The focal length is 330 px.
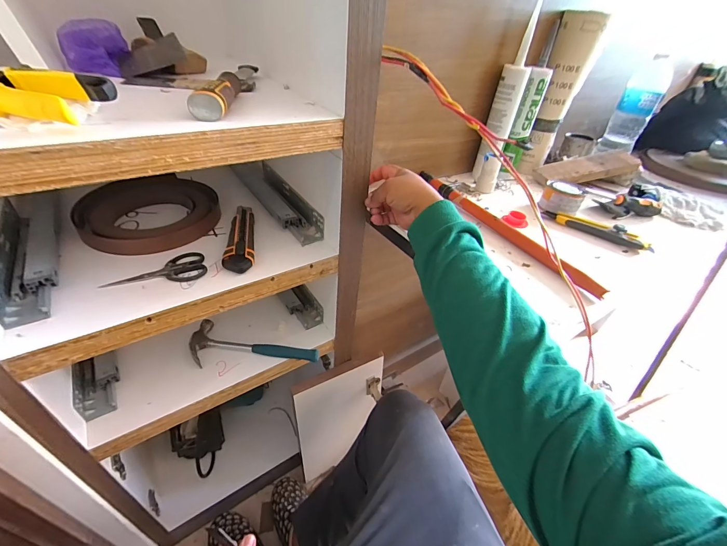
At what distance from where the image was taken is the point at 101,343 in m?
0.411

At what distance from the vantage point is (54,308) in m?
0.415

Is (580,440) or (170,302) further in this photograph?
(170,302)

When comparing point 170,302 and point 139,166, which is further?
point 170,302

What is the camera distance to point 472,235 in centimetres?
41.7

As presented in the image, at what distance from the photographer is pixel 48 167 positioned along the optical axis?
0.292 meters

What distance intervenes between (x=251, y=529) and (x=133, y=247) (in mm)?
704

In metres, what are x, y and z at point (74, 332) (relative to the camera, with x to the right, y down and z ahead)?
(-0.342, 0.070, 0.394)

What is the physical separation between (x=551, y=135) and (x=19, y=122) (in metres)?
0.879

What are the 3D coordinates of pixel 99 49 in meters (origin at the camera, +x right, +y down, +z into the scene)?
(-0.385, -0.326, 0.486)

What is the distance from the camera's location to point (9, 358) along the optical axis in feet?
1.182

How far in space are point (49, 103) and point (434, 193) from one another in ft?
1.326

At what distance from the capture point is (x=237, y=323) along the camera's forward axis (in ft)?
2.291

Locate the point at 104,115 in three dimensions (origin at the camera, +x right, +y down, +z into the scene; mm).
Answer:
(-277, -168, 356)

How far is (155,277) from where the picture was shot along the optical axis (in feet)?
1.551

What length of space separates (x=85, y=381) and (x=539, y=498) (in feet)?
2.226

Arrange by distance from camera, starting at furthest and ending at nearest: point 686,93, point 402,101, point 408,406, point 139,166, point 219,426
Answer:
point 686,93 > point 219,426 > point 408,406 > point 402,101 > point 139,166

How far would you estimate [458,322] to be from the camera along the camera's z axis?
343 millimetres

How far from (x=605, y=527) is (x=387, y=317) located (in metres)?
0.729

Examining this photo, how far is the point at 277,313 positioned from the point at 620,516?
644mm

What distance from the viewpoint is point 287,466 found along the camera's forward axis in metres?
0.923

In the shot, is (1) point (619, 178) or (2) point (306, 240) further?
(1) point (619, 178)

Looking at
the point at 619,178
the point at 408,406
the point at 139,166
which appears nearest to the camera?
the point at 139,166
